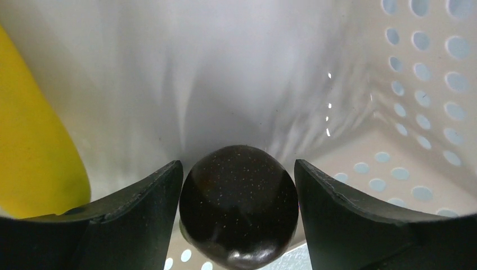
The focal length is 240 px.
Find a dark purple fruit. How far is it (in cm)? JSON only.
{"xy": [238, 208], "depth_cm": 11.9}
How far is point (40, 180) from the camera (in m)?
0.101
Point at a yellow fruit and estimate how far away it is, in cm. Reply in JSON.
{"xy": [34, 147], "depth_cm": 9.9}
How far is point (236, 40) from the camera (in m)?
0.121
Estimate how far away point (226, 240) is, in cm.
11.3
